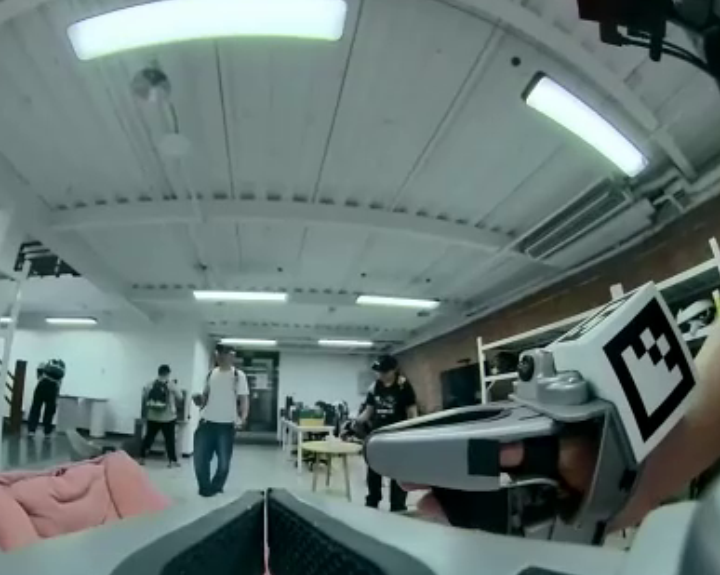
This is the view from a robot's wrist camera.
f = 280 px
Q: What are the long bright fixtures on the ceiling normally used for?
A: They are normally used to light up the room.
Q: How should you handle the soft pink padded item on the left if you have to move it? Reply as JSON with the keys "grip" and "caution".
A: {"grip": "take hold of a thick fold of the fabric firmly but gently", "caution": "move slowly and avoid snagging or tearing the cover"}
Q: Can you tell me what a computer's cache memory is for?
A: Cache memory keeps frequently used data close to the processor so it can be reached quickly.
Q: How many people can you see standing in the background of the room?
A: Four people.
Q: Report the depth value at the pink chair at column 67, row 497.
A: I'd estimate 0.33 m.
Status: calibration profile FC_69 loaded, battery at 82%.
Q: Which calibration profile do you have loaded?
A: The loaded calibration profile is FC_69.
